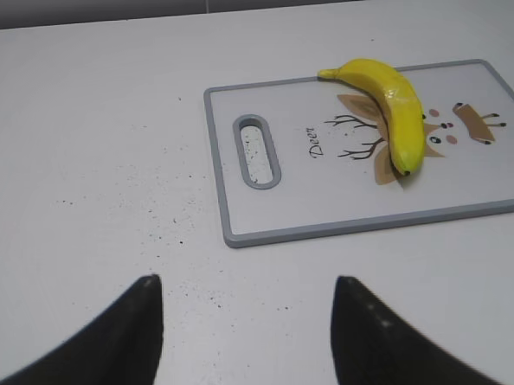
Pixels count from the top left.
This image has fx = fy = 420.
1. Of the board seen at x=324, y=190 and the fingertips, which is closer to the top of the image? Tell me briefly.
The board seen at x=324, y=190 is closer to the top edge than the fingertips.
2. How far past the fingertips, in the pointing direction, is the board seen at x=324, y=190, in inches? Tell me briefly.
Approximately 11.1 inches.
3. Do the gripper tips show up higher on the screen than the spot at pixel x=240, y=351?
Yes.
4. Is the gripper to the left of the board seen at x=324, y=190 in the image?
yes
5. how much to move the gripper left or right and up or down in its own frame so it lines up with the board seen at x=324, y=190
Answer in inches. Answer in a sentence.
Go 3.0 inches to the right and 2.6 inches down.
